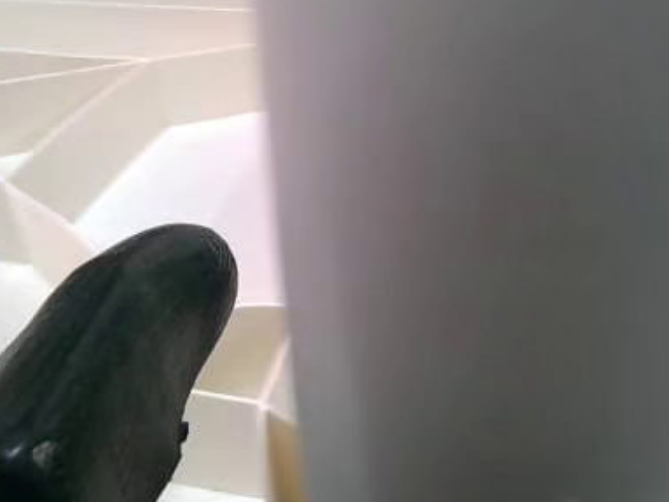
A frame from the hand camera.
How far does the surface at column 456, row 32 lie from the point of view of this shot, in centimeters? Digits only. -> 6.4
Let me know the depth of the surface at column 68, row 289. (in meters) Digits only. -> 0.070
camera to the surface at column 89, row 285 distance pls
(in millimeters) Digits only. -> 68
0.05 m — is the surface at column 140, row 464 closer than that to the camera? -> No
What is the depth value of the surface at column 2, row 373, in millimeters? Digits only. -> 66
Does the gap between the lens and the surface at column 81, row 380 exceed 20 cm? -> No
